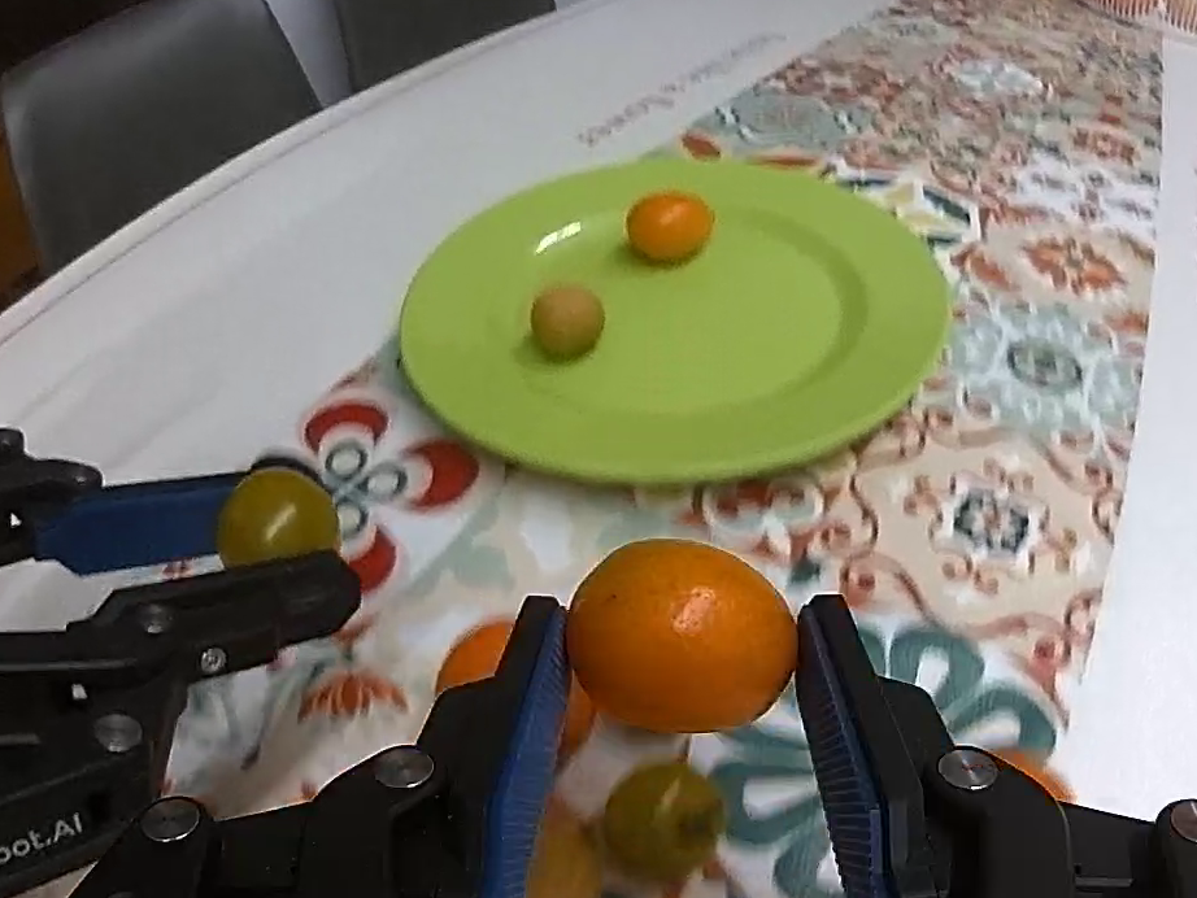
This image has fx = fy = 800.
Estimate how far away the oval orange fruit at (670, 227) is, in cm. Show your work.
Real span ≈ 3.8 cm
Opposite edges: (626, 227), (713, 227)
Span in pixels = 713 - 626 = 87 px
Distance from the camera = focal length × real span / span in pixels = 800 × 3.8 / 87 = 34.9 cm
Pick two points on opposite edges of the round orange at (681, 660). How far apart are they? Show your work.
Real span ≈ 2.9 cm
Opposite edges: (681, 540), (681, 732)
Span in pixels = 732 - 540 = 192 px
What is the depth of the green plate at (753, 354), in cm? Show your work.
Real span ≈ 21.2 cm
Opposite edges: (401, 321), (948, 321)
Span in pixels = 948 - 401 = 547 px
Distance from the camera = focal length × real span / span in pixels = 800 × 21.2 / 547 = 31.0 cm
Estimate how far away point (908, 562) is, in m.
0.233
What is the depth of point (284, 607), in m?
0.128
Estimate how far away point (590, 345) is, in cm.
29.9
